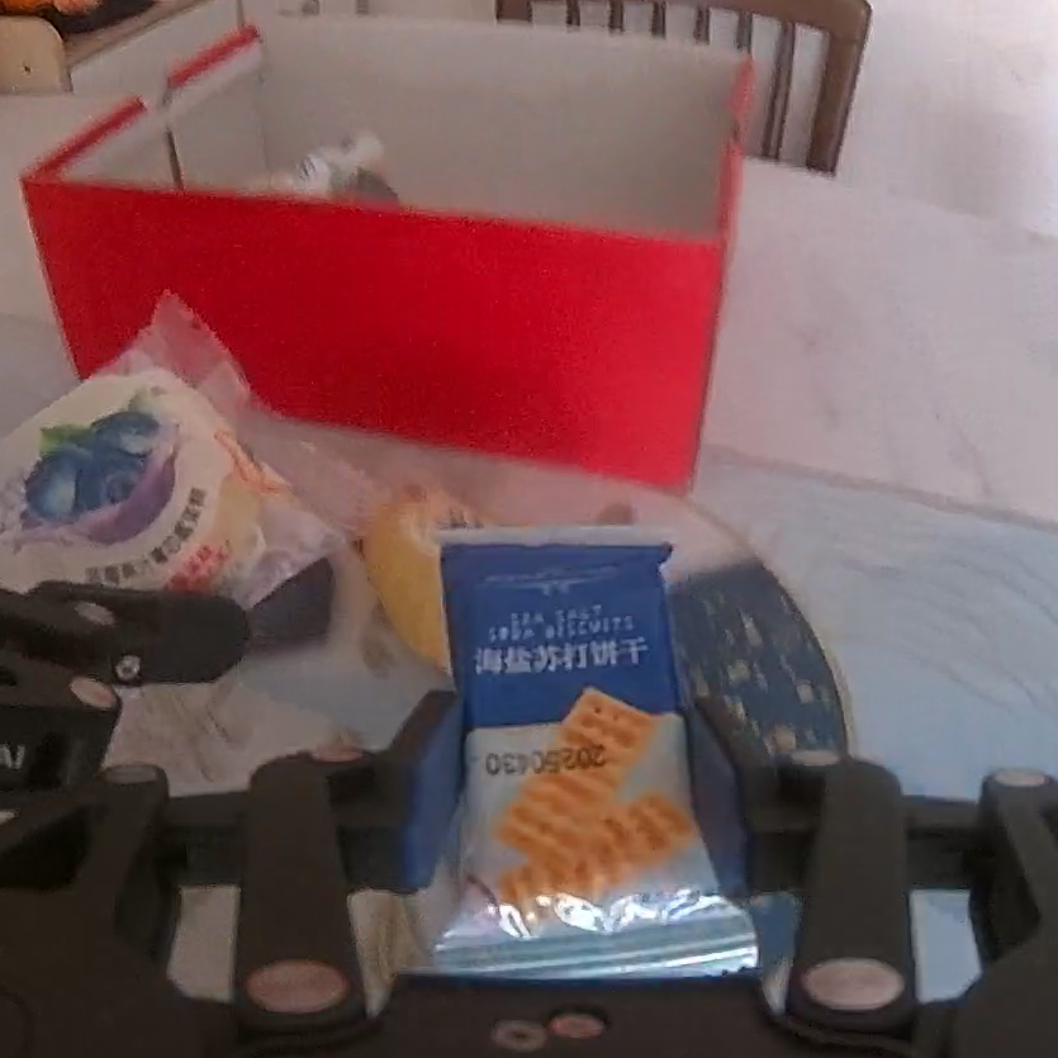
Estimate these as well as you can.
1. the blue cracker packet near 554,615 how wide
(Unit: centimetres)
3.7
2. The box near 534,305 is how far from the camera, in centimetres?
30.8
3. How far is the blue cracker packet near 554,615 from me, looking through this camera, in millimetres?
157
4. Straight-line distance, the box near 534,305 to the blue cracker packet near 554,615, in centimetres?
17.3
